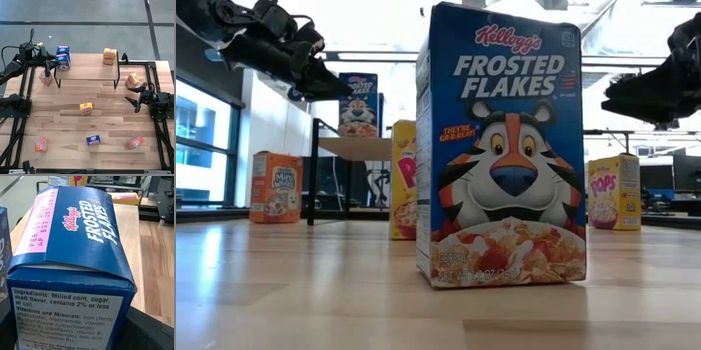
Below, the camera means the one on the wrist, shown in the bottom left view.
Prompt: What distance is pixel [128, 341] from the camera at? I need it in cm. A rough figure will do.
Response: Pixel [128, 341] sits about 8 cm away.

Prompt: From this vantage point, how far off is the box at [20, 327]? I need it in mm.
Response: Around 83 mm.

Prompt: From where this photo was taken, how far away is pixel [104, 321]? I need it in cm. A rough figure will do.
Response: 8 cm or so.

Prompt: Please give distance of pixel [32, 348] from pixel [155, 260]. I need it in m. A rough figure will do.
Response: Somewhere around 0.51 m.

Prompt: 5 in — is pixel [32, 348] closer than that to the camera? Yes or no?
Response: yes

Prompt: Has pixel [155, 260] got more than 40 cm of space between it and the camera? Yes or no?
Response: yes

